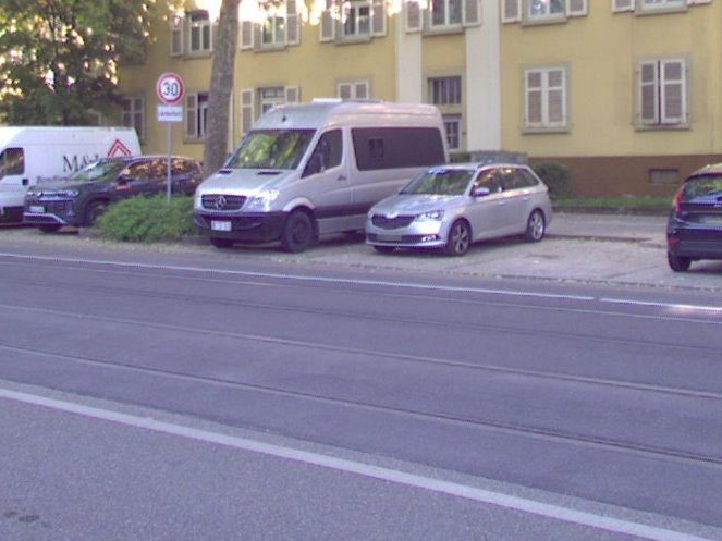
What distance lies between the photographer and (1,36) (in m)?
38.2

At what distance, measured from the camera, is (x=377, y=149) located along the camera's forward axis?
20.3 m

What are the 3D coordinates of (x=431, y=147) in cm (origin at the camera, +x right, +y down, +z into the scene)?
(140, -240, 2159)

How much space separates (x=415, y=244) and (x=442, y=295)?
5.51 metres

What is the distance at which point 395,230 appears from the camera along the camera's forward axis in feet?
57.4

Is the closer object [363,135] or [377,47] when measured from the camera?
[363,135]

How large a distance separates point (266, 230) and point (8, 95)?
22202 mm

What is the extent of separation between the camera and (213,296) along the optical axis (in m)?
11.8

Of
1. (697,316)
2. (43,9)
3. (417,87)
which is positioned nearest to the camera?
(697,316)

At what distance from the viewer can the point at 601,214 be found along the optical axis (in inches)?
995

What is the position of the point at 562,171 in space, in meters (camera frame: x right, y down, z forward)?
(5.23, -2.54, 28.39)

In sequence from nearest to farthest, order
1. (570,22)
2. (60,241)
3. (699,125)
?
(60,241) < (699,125) < (570,22)

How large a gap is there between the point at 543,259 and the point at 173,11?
24.8 metres

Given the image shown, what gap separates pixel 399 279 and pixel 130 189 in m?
10.9

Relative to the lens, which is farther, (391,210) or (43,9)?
(43,9)

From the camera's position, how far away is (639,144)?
2855 centimetres

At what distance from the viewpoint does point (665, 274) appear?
15117 millimetres

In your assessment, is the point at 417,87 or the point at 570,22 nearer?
the point at 570,22

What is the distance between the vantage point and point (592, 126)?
96.2 feet

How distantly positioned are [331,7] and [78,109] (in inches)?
371

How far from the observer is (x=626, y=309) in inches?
417

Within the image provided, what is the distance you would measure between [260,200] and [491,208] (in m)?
3.86

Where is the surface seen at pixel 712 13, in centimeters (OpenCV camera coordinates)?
(885, -628, 2710)
